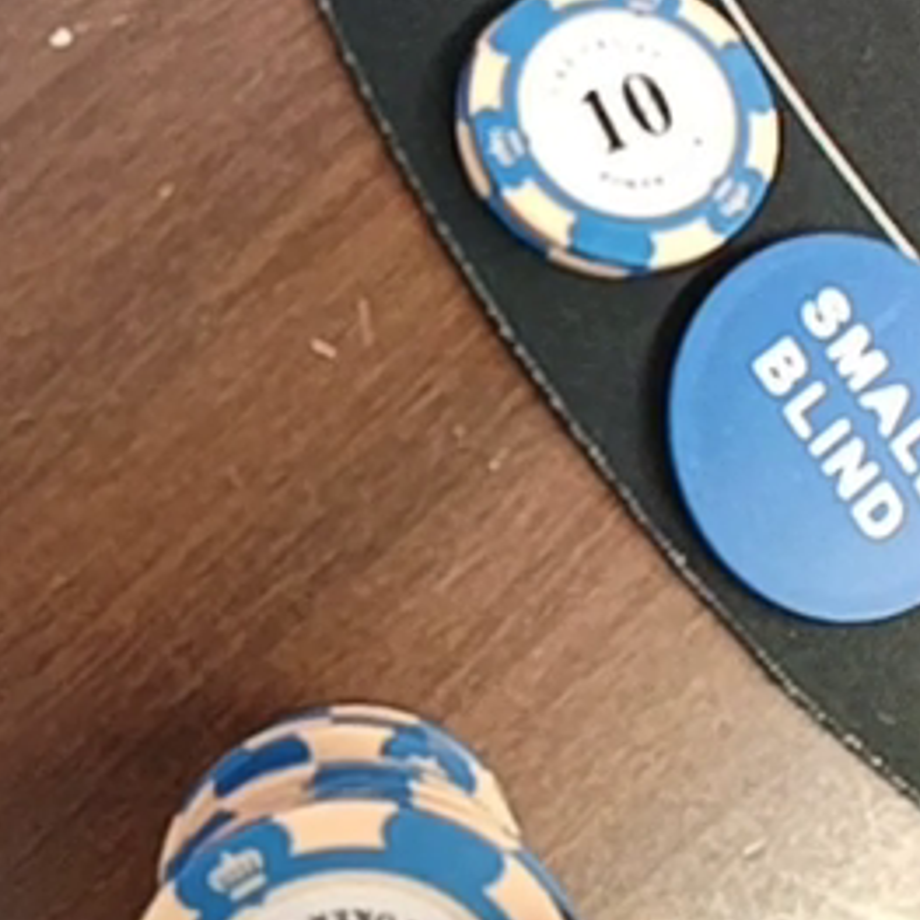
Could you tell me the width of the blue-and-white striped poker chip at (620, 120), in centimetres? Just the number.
4.0
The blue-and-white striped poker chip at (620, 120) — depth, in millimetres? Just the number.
140
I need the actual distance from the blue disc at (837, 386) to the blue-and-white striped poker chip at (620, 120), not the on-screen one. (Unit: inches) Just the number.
1.7
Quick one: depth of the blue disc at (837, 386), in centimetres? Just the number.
13.6
